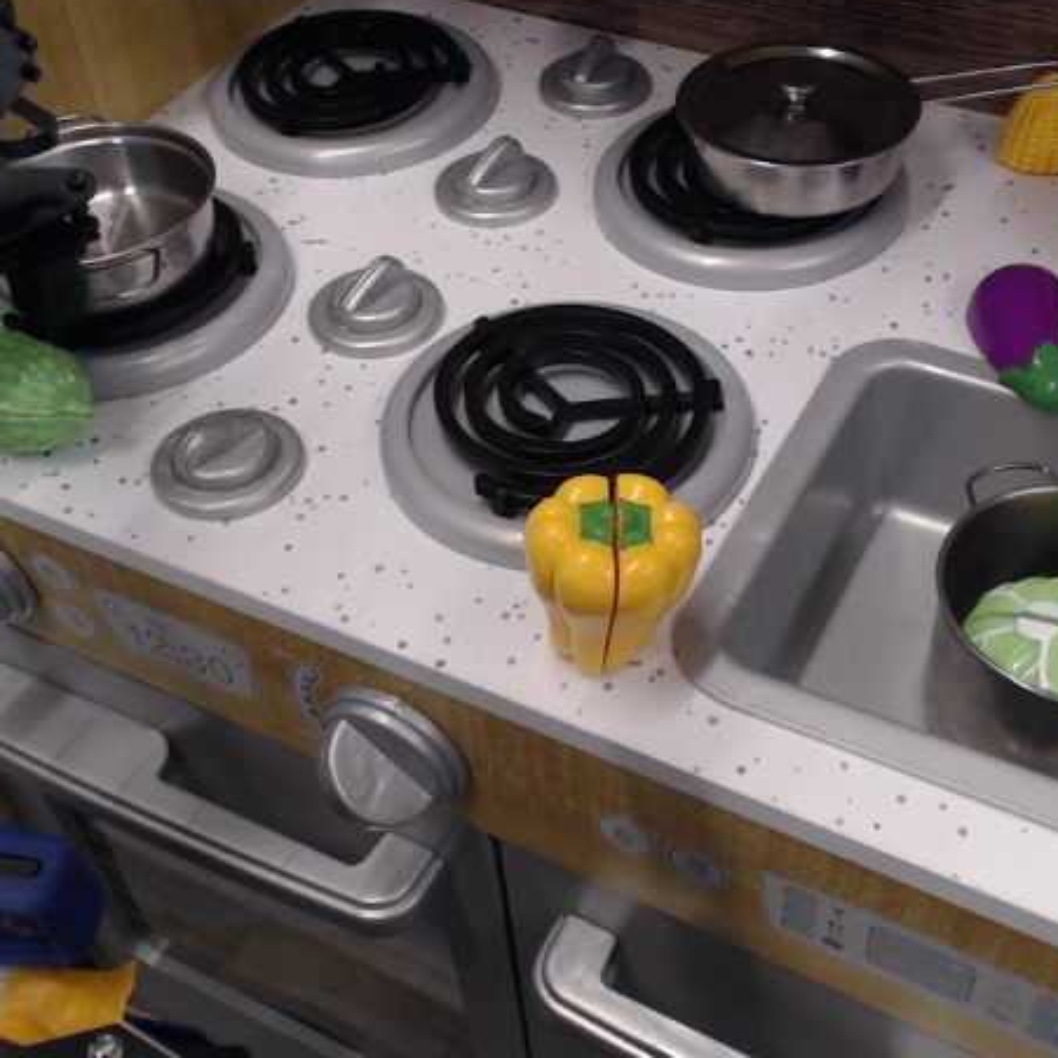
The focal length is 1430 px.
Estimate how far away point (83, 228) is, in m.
0.471
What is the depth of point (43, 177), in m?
0.455
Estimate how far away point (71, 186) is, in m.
0.456
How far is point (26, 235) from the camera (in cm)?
46.4
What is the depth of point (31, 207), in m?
0.449
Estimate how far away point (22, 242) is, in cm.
46.3
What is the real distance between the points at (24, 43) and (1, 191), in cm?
7.2
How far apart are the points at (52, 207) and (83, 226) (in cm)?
2.1
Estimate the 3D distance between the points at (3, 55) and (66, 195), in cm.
7.8
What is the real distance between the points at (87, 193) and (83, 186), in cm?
0.3
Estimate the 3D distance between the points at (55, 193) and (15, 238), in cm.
2.3
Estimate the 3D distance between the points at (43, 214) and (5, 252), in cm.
2.2
